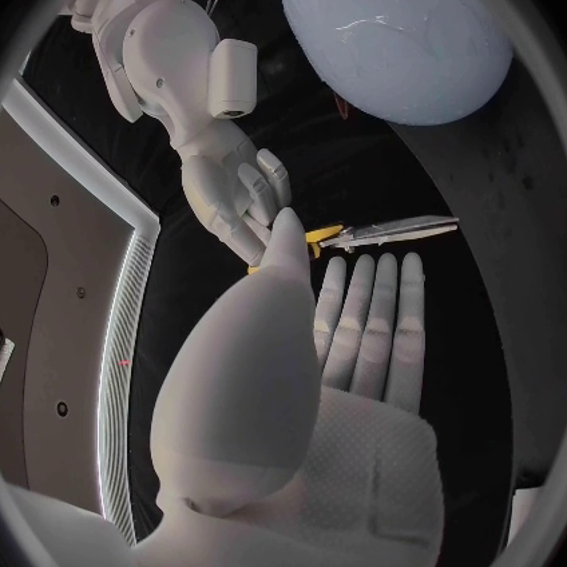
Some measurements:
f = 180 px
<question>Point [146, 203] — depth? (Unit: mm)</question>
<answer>1256 mm</answer>
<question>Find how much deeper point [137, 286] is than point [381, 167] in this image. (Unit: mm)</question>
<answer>488 mm</answer>
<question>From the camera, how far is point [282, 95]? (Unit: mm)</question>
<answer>962 mm</answer>
